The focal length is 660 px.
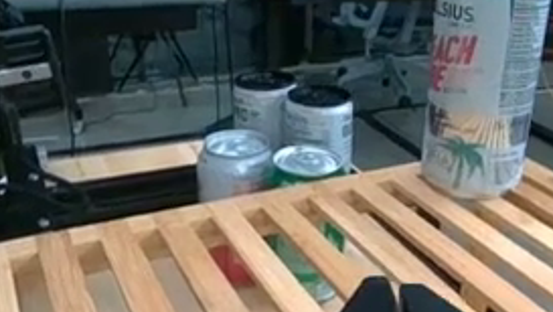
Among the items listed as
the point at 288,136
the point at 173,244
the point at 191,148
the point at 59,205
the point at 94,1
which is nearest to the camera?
the point at 173,244

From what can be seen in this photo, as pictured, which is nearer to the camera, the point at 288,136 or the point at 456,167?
the point at 456,167

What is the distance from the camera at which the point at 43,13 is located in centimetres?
96.8

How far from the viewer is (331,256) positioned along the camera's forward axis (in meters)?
0.302

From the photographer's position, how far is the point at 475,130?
1.093 feet

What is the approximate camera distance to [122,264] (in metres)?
0.298

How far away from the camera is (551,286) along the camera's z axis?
10.83 inches

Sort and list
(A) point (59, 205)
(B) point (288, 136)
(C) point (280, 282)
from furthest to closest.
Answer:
1. (A) point (59, 205)
2. (B) point (288, 136)
3. (C) point (280, 282)

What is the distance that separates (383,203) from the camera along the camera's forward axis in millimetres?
350

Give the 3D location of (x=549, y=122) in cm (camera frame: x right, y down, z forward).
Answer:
(142.7, -17.5, 329.8)

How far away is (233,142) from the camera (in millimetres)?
551

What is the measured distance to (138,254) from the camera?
1.008 feet

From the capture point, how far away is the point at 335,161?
522 millimetres

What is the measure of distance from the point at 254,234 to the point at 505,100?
0.470ft

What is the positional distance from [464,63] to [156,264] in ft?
0.593

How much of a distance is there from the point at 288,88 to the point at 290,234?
280 millimetres

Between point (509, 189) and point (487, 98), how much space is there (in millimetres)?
60

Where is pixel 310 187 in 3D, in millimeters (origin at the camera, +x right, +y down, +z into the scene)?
(20, 18, 370)

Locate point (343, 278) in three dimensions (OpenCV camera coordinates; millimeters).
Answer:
(30, 54, 285)

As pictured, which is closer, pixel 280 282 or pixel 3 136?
pixel 280 282

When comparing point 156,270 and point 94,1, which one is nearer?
point 156,270

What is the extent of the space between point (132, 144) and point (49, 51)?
8.627 ft

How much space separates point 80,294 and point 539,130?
10.645 ft
